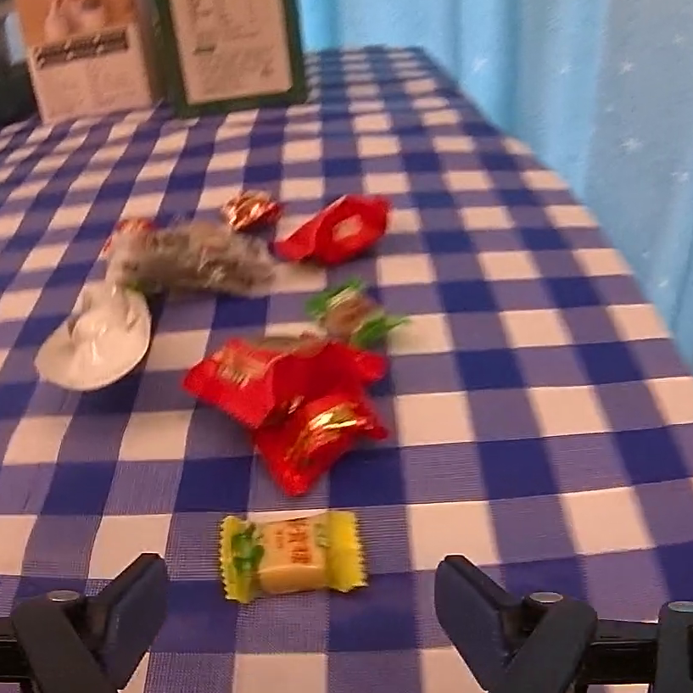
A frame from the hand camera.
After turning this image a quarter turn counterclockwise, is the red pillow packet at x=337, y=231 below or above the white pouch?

Above

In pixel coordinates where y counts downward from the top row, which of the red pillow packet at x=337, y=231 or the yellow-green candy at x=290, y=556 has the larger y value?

The yellow-green candy

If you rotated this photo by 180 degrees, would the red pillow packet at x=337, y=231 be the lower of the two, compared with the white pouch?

Yes

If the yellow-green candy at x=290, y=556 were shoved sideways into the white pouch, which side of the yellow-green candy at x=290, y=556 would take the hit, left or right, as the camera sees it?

Left

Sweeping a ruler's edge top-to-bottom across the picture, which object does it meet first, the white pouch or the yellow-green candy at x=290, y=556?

The white pouch

